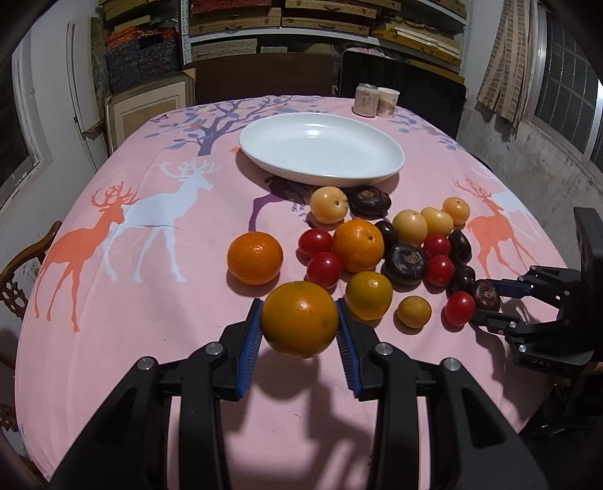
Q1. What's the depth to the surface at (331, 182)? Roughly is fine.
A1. 10 in.

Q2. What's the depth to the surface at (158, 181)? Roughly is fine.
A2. 11 in.

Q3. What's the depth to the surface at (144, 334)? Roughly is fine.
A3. 6 in.

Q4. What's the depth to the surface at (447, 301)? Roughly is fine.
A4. 7 in.

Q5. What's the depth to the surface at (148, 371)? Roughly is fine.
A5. 2 in.

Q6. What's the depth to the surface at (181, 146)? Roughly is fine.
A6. 15 in.

